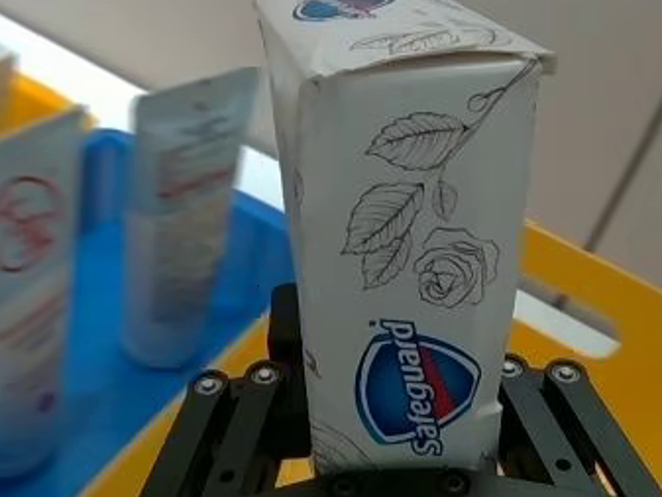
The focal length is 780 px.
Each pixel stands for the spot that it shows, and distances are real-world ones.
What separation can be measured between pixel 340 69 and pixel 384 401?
0.053 metres

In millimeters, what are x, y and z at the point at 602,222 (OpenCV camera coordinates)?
(177, -17, 498)

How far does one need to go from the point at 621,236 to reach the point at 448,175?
0.430 meters

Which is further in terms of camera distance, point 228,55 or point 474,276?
point 228,55

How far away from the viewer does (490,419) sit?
0.413 feet

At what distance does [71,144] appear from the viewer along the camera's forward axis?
296 mm

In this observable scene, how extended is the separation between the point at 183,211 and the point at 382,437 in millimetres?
251

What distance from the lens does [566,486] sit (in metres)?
0.127

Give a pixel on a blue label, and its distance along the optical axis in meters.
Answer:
[417,378], 0.119 meters

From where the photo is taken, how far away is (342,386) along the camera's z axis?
0.120 metres

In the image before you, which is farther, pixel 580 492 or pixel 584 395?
pixel 584 395

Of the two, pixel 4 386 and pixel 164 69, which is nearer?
pixel 4 386

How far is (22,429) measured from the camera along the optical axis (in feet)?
1.111

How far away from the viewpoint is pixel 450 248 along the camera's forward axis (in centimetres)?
10.8

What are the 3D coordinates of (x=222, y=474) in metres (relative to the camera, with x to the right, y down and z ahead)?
(-0.019, 0.039, 0.137)

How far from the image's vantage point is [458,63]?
0.098 m

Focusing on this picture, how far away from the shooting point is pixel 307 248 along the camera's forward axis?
10.9 cm
